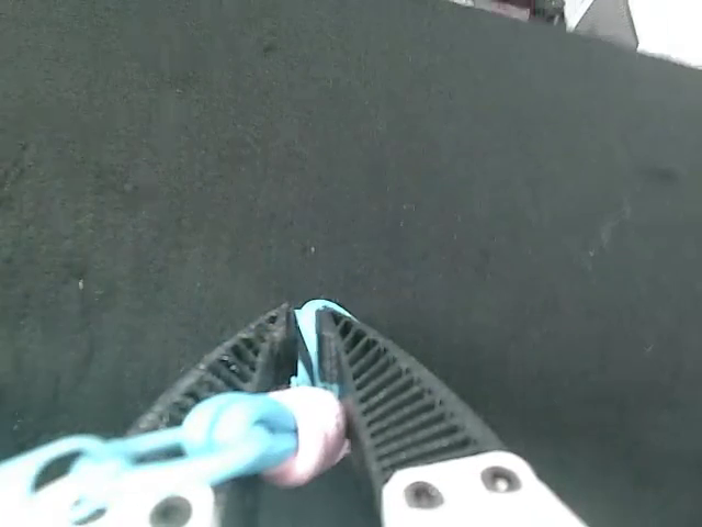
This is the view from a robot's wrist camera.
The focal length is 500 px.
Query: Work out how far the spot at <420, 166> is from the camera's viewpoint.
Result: 24.4 centimeters
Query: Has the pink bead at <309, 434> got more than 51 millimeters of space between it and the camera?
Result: yes
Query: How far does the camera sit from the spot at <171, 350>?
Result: 18.6 centimeters
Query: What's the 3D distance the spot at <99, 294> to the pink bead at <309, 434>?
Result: 12.9 centimeters
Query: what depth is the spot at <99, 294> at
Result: 19.1 centimeters
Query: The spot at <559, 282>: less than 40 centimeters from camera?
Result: yes
